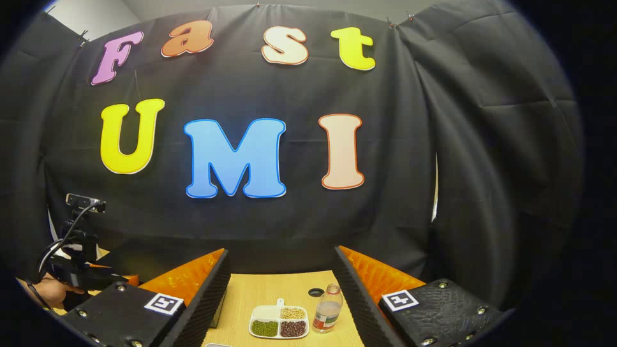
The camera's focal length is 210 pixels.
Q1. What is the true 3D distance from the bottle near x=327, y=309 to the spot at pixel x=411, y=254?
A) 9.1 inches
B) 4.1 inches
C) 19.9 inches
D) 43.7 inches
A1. C

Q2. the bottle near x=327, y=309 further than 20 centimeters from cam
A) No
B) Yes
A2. B

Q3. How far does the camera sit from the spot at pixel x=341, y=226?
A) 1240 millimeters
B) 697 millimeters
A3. B

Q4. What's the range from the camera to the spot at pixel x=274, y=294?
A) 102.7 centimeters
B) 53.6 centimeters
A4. B

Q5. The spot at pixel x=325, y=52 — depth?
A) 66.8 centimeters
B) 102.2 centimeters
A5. A

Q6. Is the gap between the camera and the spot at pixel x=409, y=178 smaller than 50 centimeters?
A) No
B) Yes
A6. A

